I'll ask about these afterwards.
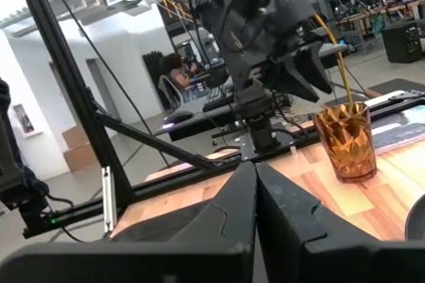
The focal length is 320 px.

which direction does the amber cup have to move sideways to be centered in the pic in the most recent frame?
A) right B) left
B)

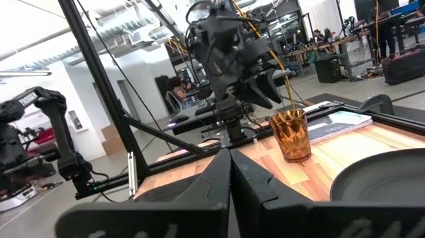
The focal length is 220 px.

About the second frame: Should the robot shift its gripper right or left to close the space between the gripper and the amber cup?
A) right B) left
A)

